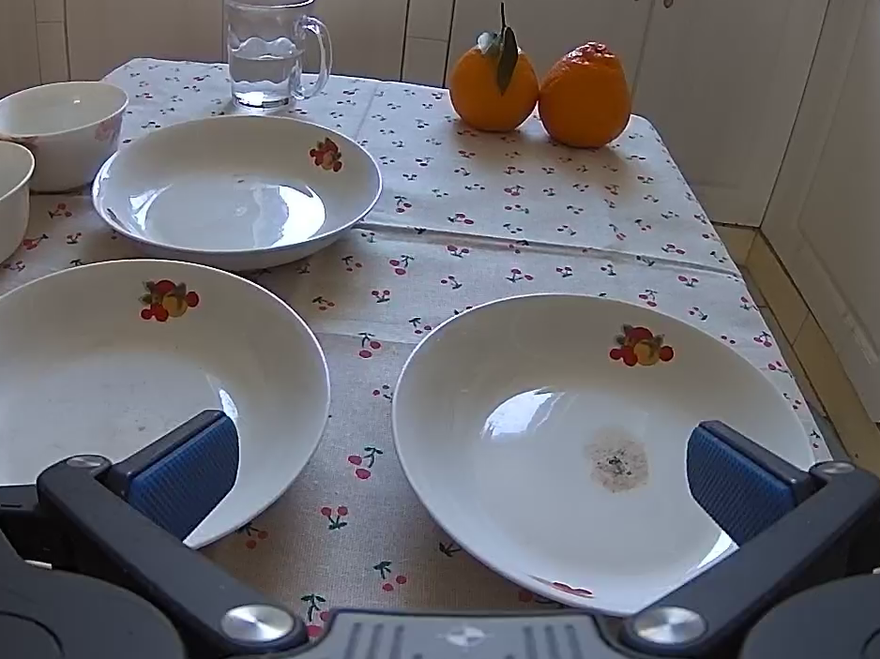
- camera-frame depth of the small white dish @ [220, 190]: 45.1 centimetres.
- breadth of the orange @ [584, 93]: 7.8 centimetres.
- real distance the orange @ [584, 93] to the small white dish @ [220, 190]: 30.7 centimetres.
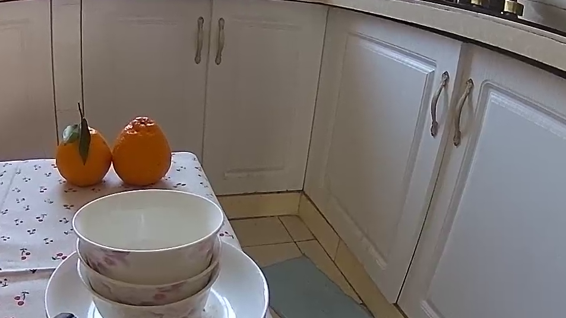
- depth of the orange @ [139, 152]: 56.6 centimetres.
